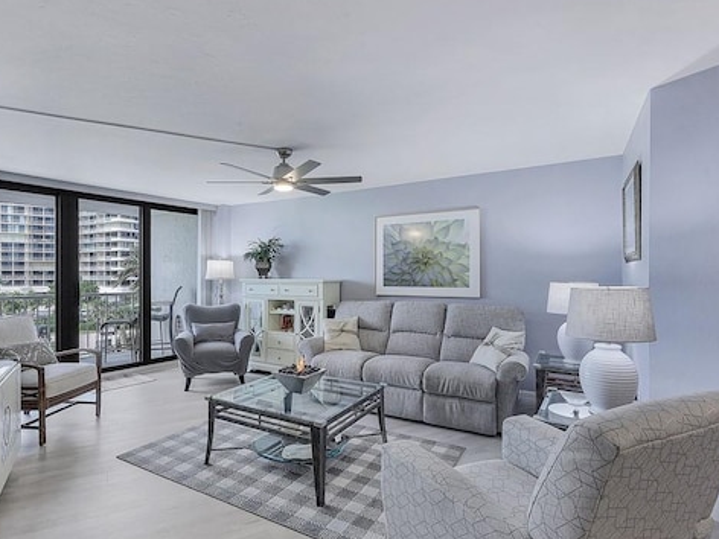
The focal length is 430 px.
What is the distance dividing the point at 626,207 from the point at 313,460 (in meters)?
2.99

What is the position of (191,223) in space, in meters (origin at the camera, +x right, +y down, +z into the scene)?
(-2.50, -0.68, 6.23)

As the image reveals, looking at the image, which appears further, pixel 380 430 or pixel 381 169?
pixel 381 169

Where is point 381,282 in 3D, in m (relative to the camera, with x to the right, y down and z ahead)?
(0.24, 0.16, 5.19)

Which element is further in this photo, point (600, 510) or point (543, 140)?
point (543, 140)

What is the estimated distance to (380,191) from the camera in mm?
5262

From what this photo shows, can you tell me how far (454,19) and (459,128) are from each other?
4.70 ft

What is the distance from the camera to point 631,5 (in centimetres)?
183

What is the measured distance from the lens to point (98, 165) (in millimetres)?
3928

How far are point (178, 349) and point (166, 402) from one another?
57 cm

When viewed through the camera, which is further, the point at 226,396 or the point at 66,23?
the point at 226,396

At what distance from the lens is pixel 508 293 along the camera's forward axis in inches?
177

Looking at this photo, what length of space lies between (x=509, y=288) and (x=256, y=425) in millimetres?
2901

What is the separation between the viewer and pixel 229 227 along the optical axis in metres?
6.43

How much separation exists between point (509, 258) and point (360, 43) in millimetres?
3037

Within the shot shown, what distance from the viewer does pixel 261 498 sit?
94.8 inches

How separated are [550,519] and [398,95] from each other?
2.22 metres

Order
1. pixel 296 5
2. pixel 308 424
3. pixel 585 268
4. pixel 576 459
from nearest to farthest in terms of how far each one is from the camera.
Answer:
pixel 576 459 < pixel 296 5 < pixel 308 424 < pixel 585 268

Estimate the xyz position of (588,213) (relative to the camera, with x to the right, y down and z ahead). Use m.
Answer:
(2.03, -0.49, 4.15)

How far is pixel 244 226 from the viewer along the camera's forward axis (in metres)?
6.29

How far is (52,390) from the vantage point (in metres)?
3.11

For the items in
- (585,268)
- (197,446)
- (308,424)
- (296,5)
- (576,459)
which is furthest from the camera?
(585,268)

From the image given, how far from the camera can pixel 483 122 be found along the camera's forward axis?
10.3 feet
